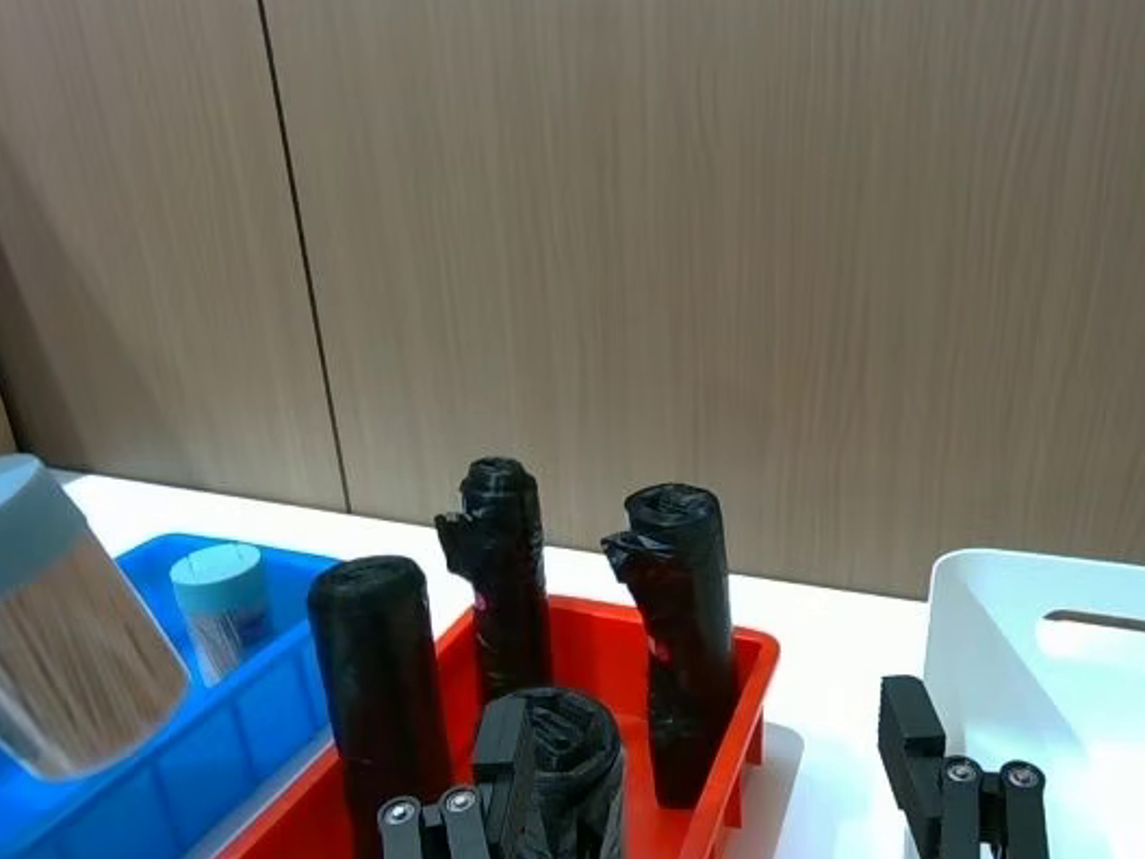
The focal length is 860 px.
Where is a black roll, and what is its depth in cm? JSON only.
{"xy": [369, 606], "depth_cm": 32.2}
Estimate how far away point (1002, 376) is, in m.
0.546
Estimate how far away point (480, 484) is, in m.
0.433
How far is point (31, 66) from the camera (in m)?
0.680
